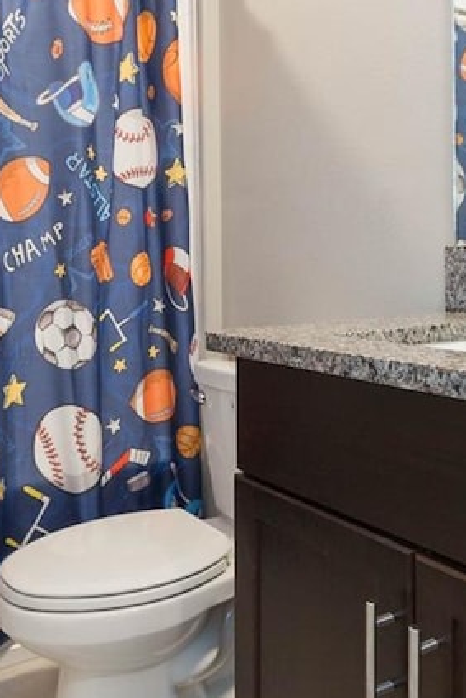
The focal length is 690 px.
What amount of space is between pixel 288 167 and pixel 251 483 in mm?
929

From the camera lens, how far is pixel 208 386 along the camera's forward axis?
1.77 m

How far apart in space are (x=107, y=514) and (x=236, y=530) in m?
0.87

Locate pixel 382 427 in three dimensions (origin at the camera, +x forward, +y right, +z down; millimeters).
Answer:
(780, 159, 79)

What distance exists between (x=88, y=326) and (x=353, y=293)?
0.65m

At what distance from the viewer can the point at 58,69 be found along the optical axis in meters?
1.61

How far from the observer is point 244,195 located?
5.99 feet

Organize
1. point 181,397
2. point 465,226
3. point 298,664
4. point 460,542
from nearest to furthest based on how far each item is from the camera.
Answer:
point 460,542, point 298,664, point 465,226, point 181,397

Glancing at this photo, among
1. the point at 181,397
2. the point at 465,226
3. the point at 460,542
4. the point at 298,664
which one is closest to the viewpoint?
the point at 460,542

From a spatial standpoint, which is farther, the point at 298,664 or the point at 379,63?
the point at 379,63

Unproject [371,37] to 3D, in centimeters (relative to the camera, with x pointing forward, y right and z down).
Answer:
(141, 29, -66)

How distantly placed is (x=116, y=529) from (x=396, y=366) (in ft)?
2.93

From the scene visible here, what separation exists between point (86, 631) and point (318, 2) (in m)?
1.38

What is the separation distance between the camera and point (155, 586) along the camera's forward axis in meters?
1.25

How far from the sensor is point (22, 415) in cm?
166

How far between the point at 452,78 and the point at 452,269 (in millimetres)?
354

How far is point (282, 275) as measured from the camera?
173 cm

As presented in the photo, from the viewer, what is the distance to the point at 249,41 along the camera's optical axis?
1.74 m

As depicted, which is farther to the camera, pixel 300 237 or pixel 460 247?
pixel 300 237

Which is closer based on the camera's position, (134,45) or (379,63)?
(379,63)

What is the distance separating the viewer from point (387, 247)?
1.44 m

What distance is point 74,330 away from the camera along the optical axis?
1.70 meters

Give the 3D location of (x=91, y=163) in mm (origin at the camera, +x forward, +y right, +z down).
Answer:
(1673, -358, -471)
